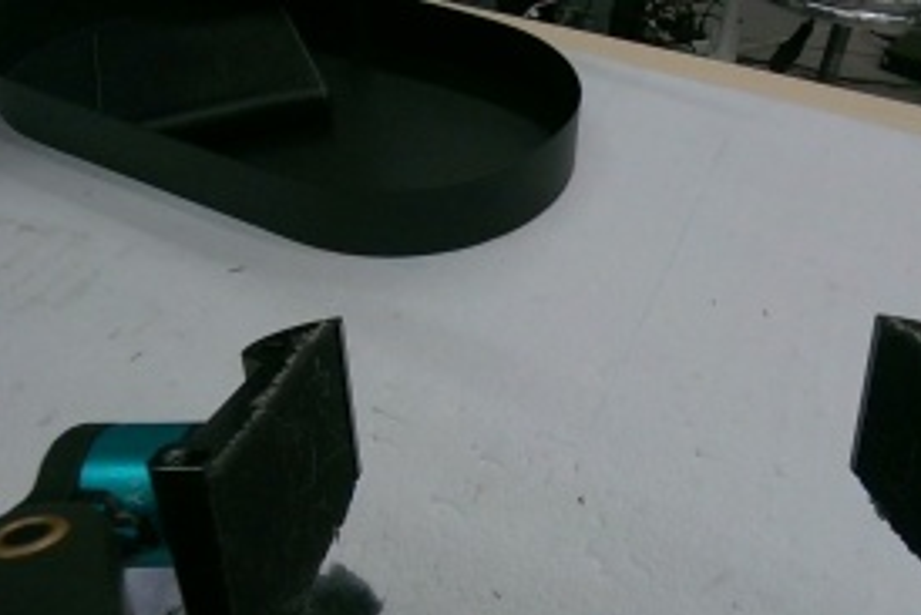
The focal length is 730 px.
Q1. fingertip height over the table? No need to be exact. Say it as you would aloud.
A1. nine centimetres

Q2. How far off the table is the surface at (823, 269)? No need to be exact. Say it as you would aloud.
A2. zero centimetres

